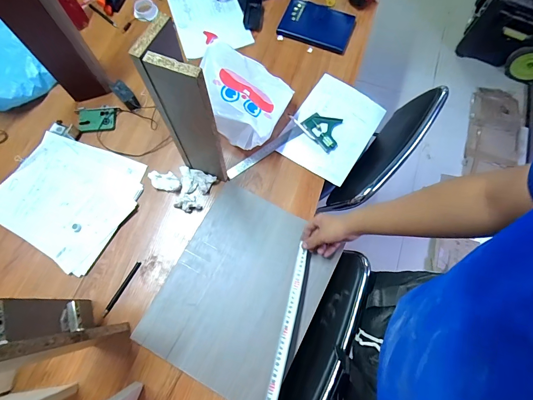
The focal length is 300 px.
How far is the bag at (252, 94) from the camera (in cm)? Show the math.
Opposite edges: (199, 64), (283, 112)
True size across the line of sight ≈ 24.8 cm
Size in pixels = √((283 - 199)² + (112 - 64)²) = 97 px
Depth = focal length × true size / size in pixels = 300 × 24.8 / 97 = 76.7 cm
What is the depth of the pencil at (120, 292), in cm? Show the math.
Opposite edges: (140, 261), (102, 318)
True size across the line of sight ≈ 15.6 cm
Size in pixels = √((140 - 102)² + (318 - 261)²) = 69 px
Depth = focal length × true size / size in pixels = 300 × 15.6 / 69 = 67.8 cm
